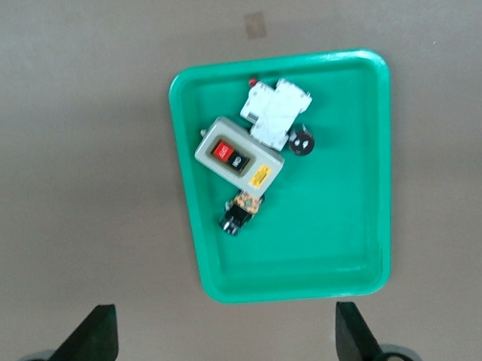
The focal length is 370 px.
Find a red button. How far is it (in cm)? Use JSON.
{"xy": [224, 151], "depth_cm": 43.7}
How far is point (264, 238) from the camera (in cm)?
53.0
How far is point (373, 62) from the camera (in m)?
0.426
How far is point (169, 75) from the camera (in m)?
0.468
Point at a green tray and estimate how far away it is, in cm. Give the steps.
Location: (317, 240)
Edges: (276, 57), (296, 298)
Span in pixels = √((296 − 276)² + (298 − 57)²) = 242 px
Actual span ≈ 33.1 cm
Distance from the camera = focal length × actual span ÷ span in pixels = 370 × 33.1 ÷ 242 = 50.6 cm
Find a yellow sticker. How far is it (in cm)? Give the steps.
Location: (264, 170)
Edges: (252, 186), (267, 166)
Span in pixels = √((267 − 252)² + (186 − 166)²) = 25 px
Actual span ≈ 3.0 cm
Distance from the camera = focal length × actual span ÷ span in pixels = 370 × 3.0 ÷ 25 = 44.4 cm
